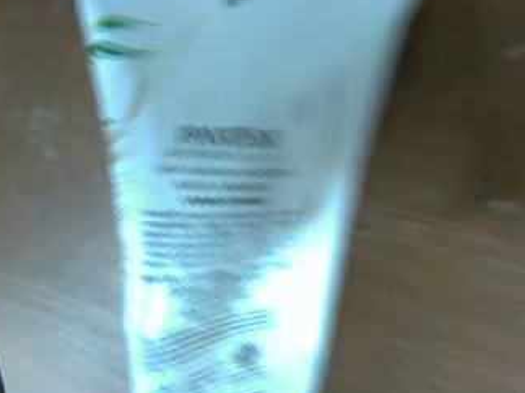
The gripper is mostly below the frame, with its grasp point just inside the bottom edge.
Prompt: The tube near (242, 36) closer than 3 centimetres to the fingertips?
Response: no

